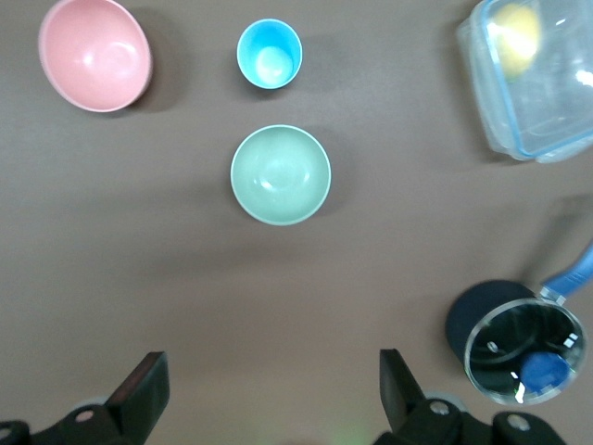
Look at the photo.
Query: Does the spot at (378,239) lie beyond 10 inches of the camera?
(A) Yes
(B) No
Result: (A)
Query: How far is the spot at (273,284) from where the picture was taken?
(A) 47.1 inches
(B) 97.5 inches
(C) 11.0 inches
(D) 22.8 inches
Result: (D)
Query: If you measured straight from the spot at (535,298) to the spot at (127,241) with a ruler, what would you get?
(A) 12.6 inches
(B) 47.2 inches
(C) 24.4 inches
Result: (C)
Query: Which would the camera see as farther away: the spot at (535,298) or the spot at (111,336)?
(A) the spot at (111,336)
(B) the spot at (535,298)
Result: (A)
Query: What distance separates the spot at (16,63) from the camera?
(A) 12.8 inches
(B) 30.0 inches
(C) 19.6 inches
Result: (C)
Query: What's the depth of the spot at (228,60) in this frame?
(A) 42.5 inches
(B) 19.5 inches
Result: (B)
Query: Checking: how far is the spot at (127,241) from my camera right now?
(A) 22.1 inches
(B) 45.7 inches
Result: (A)
